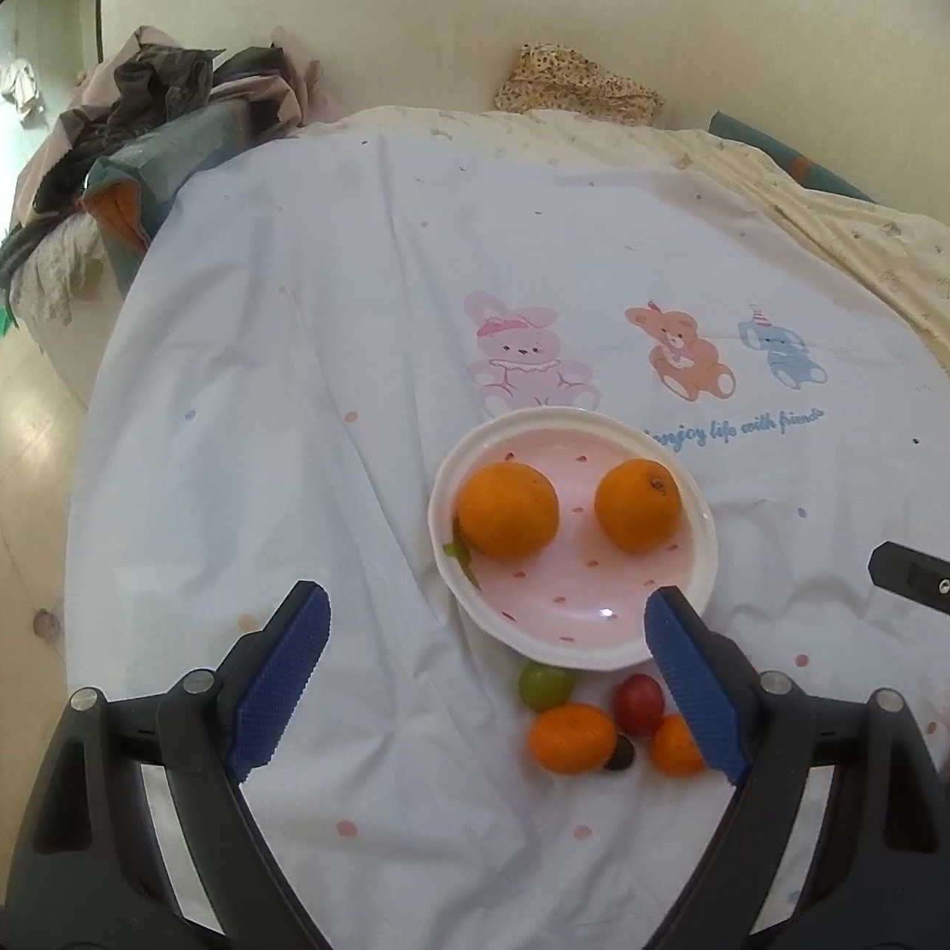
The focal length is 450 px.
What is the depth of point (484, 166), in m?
0.649
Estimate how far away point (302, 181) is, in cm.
49.8
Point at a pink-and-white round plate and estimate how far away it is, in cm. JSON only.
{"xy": [570, 605], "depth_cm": 27.7}
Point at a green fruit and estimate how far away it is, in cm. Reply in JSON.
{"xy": [546, 688], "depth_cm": 22.4}
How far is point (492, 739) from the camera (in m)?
0.214
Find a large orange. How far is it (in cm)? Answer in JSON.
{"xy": [505, 509], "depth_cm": 25.7}
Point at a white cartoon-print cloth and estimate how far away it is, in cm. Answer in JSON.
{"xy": [335, 305], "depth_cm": 39.0}
